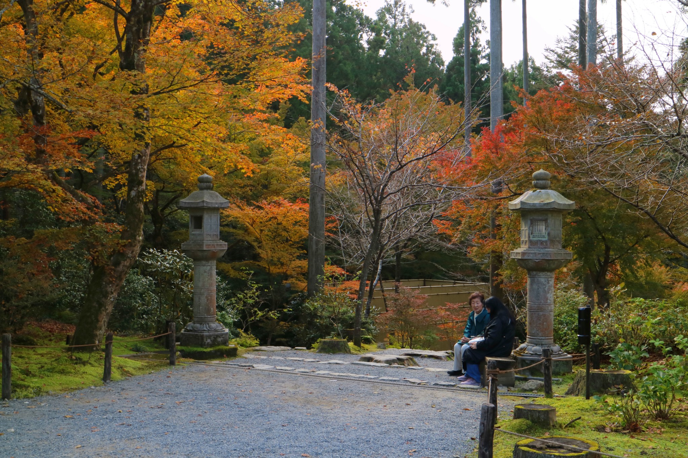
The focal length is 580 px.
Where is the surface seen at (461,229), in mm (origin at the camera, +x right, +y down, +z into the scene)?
(2789, 0, 13875)

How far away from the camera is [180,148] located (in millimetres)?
11469

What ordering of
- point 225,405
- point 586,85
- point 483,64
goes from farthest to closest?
point 483,64, point 586,85, point 225,405

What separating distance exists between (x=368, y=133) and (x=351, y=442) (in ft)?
28.5

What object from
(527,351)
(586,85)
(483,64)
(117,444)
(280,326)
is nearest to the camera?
(117,444)

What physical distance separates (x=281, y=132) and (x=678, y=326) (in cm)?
1065

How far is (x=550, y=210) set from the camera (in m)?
8.71

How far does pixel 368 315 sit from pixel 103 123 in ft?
27.6

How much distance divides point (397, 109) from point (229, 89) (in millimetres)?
4801

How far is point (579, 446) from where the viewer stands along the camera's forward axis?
433cm

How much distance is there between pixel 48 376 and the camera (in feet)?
26.0

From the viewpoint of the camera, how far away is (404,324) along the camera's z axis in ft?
55.3

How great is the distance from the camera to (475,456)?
16.7ft

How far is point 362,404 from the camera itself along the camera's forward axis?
7098 millimetres

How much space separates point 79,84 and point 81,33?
3.06 m

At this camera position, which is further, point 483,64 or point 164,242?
point 483,64

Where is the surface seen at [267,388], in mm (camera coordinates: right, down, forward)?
(-1056, 2210, 8070)

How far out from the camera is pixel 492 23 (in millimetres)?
17500

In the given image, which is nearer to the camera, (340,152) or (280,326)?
(340,152)

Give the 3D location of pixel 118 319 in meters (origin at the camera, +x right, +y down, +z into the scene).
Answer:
(-4.70, 1.89, 12.17)

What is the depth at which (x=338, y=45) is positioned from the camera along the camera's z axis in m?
26.2

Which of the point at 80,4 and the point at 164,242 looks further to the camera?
the point at 164,242

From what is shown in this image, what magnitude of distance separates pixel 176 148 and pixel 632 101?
7953mm
